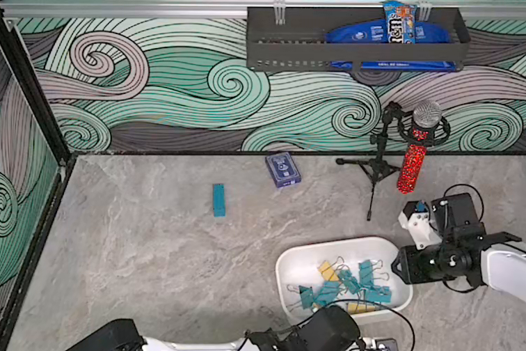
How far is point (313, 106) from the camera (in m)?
1.19
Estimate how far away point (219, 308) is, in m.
0.97
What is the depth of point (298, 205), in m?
1.14
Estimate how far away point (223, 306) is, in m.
0.98
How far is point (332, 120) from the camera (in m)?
1.22
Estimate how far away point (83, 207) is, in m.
1.14
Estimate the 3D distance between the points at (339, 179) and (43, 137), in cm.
70.7
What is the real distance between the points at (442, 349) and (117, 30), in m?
0.89
